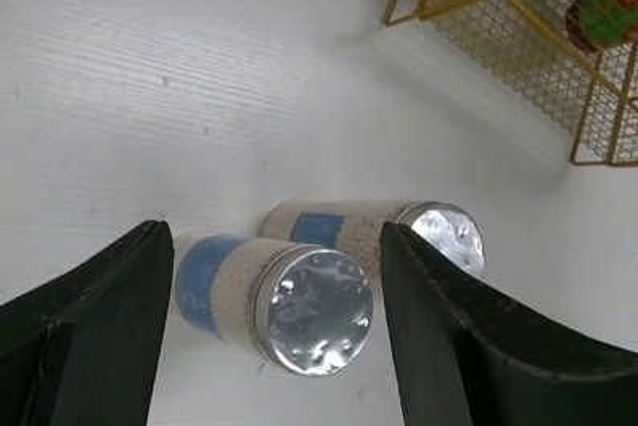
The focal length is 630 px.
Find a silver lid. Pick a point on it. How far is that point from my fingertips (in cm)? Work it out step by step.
Where the fingertips would meet: pixel (275, 236), depth ~ 14.9 cm
Silver lid: pixel (315, 303), depth ~ 27.7 cm
Forward = object depth - fingertip depth = 27.7 - 14.9 = 12.8 cm
Right of the fingertips ~ 1.3 cm
Down from the fingertips ~ 4.3 cm
Straight-line distance = sqrt(forward**2 + right**2 + down**2) = sqrt(12.8**2 + 1.3**2 + 4.3**2) = 13.6 cm
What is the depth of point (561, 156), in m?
0.603
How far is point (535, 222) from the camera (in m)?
0.579
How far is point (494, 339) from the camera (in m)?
0.077
